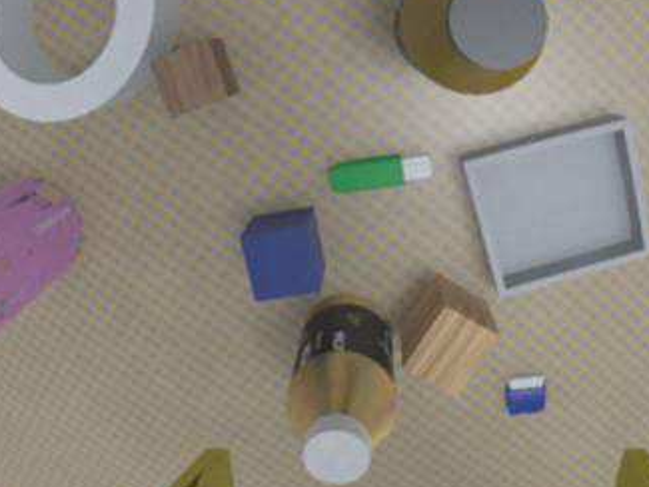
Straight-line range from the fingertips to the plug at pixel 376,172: 24.0 centimeters.
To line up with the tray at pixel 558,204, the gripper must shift right.
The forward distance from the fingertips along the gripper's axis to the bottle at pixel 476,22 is 9.6 centimeters.
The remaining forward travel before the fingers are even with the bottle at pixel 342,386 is 15.5 centimeters.
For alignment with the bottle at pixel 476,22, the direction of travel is right.
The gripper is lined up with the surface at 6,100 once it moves 20.6 centimeters left and 5.9 centimeters up.
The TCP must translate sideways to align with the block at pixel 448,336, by 2.6 centimeters right.
